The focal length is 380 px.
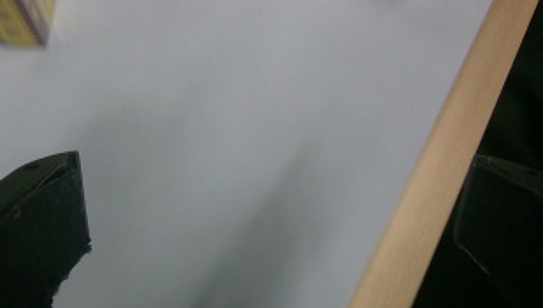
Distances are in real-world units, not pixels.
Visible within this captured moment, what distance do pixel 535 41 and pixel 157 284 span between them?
1.120 feet

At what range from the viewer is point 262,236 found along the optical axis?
0.18 m

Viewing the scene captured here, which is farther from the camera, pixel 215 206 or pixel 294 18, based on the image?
pixel 294 18

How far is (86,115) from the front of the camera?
7.09 inches

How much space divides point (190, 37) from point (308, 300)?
146 mm

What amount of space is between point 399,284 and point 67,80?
193 mm

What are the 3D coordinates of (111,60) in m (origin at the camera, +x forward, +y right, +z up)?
(0.192, -0.084, 0.049)

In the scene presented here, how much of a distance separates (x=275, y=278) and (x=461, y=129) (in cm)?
13.7

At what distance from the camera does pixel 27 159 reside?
167 millimetres

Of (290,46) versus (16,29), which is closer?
(16,29)

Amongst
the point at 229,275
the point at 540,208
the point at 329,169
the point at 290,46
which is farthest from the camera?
the point at 290,46

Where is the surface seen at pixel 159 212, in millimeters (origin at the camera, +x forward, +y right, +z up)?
(171, -52, -27)

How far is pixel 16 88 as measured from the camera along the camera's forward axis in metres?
0.18

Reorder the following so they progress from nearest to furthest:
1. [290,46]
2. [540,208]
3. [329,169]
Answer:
[540,208], [329,169], [290,46]

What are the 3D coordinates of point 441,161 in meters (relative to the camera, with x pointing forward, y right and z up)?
(0.215, 0.091, -0.004)

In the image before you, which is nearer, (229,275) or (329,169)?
(229,275)

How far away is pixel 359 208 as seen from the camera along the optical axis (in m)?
0.19

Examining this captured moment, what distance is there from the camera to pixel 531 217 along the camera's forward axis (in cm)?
7.7

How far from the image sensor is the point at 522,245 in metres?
0.08

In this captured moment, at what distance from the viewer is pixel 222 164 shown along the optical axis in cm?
18.5

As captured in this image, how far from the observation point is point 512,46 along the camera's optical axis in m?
0.25

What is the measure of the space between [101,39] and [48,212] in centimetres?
15.0

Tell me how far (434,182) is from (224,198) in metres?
0.11
